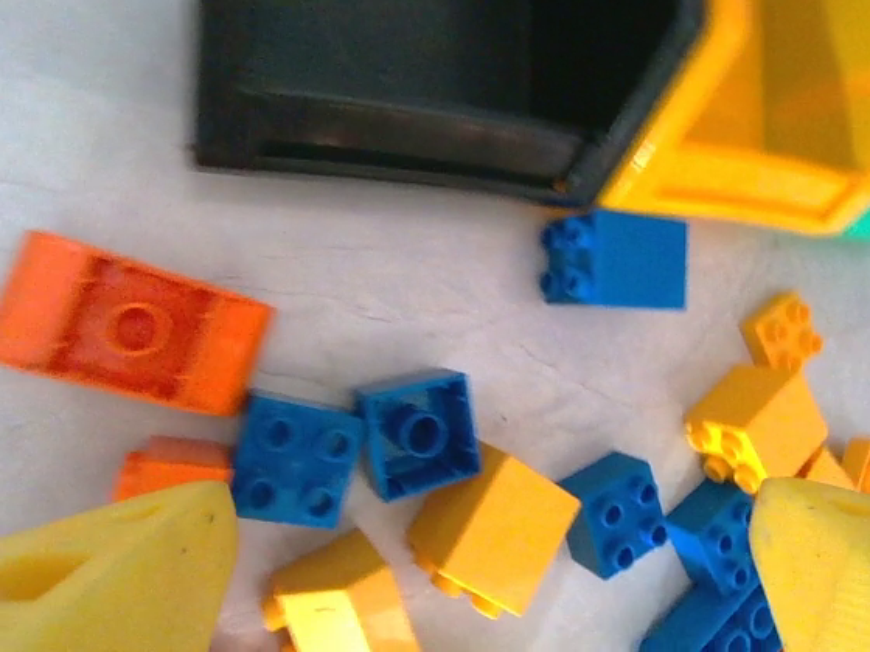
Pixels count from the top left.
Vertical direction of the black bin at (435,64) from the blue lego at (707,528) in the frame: up
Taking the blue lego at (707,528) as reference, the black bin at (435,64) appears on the left side in the photo.
